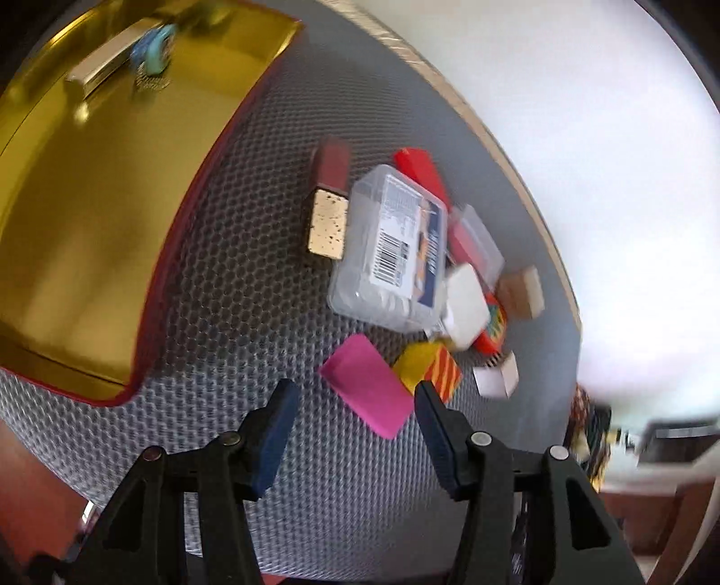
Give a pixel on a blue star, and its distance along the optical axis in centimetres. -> not in frame
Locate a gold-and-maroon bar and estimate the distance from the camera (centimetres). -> (328, 202), 15 cm
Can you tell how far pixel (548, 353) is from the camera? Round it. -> 36 cm
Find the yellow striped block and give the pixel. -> (428, 367)
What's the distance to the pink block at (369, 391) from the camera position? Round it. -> 16 cm
